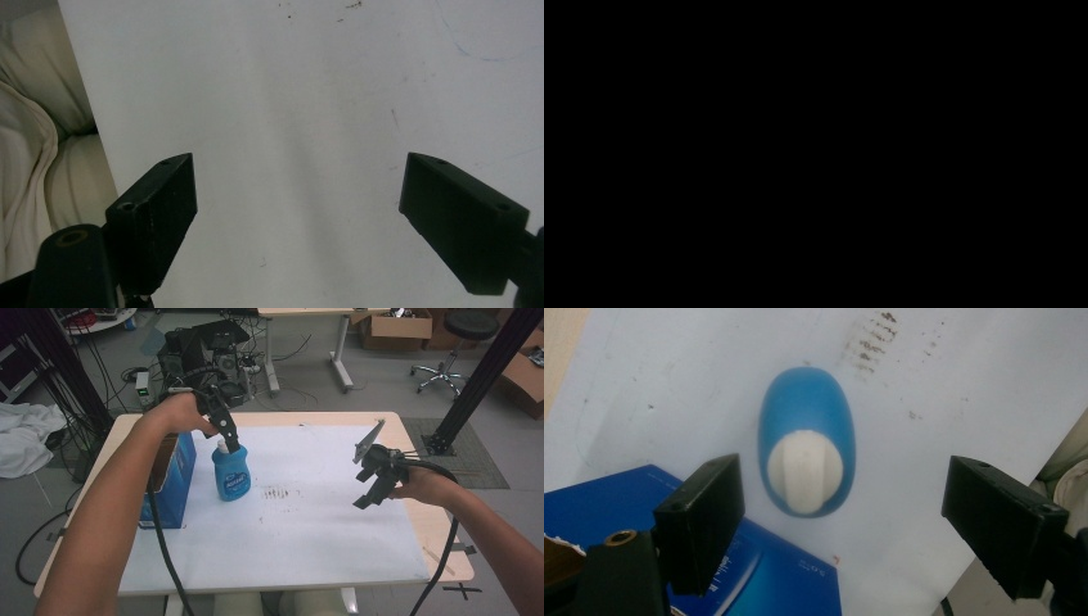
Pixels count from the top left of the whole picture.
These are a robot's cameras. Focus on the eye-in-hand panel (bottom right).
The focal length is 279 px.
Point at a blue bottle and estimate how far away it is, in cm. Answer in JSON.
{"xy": [806, 430], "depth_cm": 12.3}
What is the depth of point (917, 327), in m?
0.283
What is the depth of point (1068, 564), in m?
0.063
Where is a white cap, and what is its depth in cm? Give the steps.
Position in the image: (804, 469)
Edges: (778, 441), (832, 496)
Apparent size = √((832 − 778)² + (496 − 441)²) = 77 px
Actual size ≈ 3.3 cm
Distance from the camera = focal length × actual size / apparent size = 279 × 3.3 / 77 = 12.0 cm
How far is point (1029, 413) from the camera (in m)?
0.299
